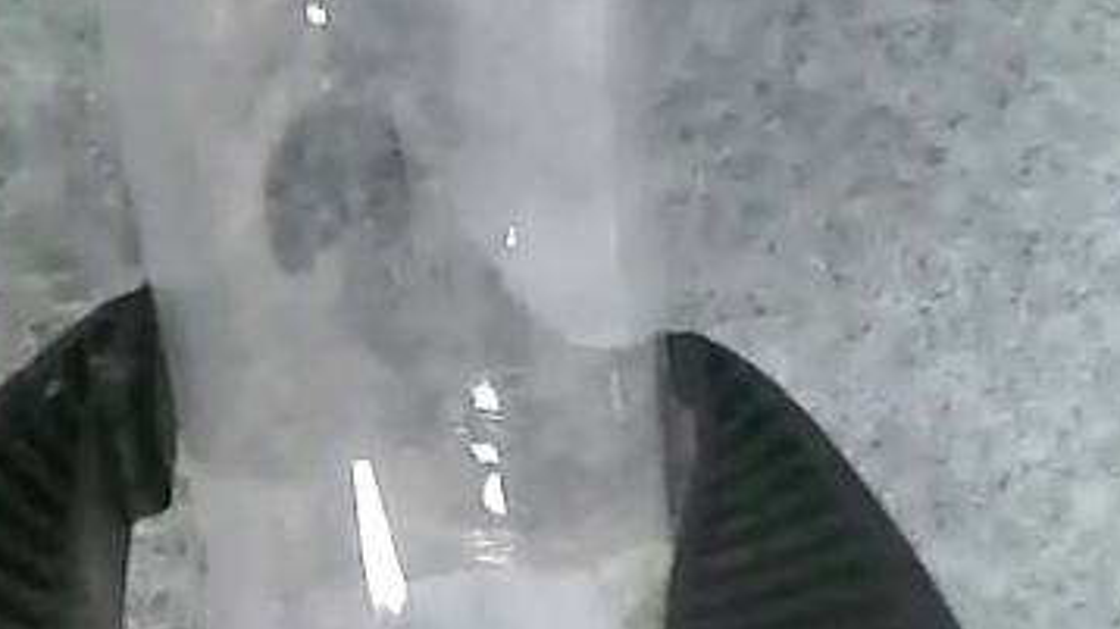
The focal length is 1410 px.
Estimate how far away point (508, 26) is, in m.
0.119
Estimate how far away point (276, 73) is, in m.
0.117
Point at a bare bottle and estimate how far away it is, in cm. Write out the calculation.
Pixel: (380, 104)
Opposite edges: (125, 178), (654, 122)
Apparent size = √((654 - 125)² + (178 - 122)²) = 532 px
Real size ≈ 4.9 cm
Distance = focal length × real size / apparent size = 1410 × 4.9 / 532 = 13.0 cm
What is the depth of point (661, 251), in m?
0.137
